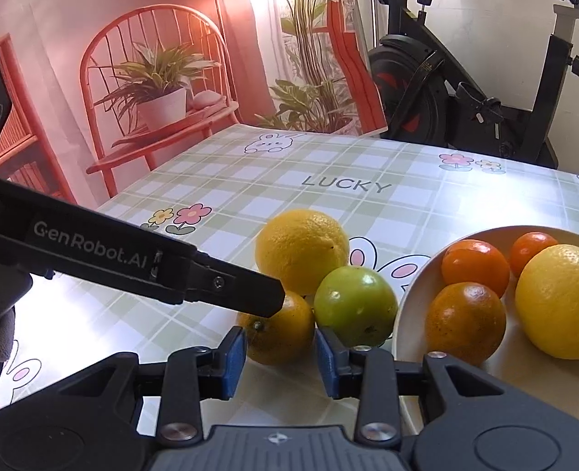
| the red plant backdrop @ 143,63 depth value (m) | 0.697 |
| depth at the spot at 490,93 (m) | 1.028 |
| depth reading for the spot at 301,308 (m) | 0.167 |
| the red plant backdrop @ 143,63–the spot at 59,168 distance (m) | 0.327 |
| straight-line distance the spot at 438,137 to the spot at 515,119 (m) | 0.304 |
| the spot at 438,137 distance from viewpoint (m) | 1.022 |
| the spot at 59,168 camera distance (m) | 0.684 |
